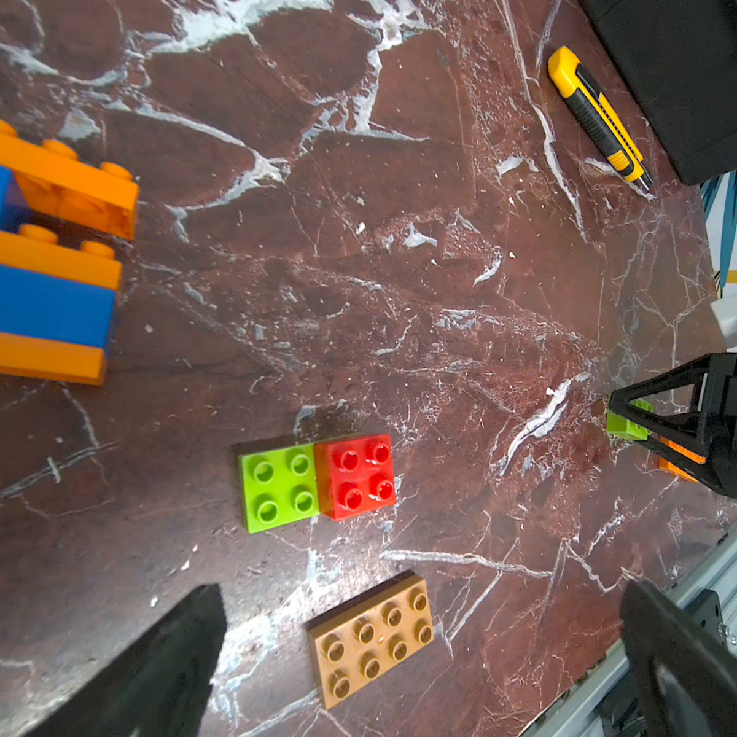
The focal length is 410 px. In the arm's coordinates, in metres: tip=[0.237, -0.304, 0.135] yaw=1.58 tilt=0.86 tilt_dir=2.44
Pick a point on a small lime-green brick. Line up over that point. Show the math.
Small lime-green brick: at (281, 497)
Where the gripper would land: (272, 521)
Gap right in the image ≈ 0.005 m
Gap up in the image ≈ 0.009 m
Image right, in the arm's axes = (cos(yaw), sin(yaw)) = (cos(1.58), sin(1.58)) = (-0.009, 1.000)
Image up, in the arm's axes = (-sin(yaw), cos(yaw)) = (-1.000, -0.009)
Move = gap right * image right + gap up * image up = 0.005 * (-0.009, 1.000) + 0.009 * (-1.000, -0.009) = (-0.009, 0.005) m
Target = tip + move = (0.237, -0.304) + (-0.009, 0.005) = (0.228, -0.299) m
Distance to move = sqrt((-0.009)^2 + 0.005^2) = 0.010 m
Lined up to begin with (within 0.02 m)? 0.010 < 0.02, so yes
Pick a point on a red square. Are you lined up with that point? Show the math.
Red square: at (355, 464)
Where the gripper would land: (272, 521)
Gap right in the image ≈ 0.029 m
Gap up in the image ≈ 0.023 m
Image right, in the arm's axes = (cos(yaw), sin(yaw)) = (cos(1.58), sin(1.58)) = (-0.009, 1.000)
Image up, in the arm's axes = (-sin(yaw), cos(yaw)) = (-1.000, -0.009)
Move = gap right * image right + gap up * image up = 0.029 * (-0.009, 1.000) + 0.023 * (-1.000, -0.009) = (-0.023, 0.029) m
Target = tip + move = (0.237, -0.304) + (-0.023, 0.029) = (0.214, -0.275) m
Distance to move = sqrt((-0.023)^2 + 0.029^2) = 0.037 m
Lined up (within 0.02 m)? 0.037 >= 0.02, so no
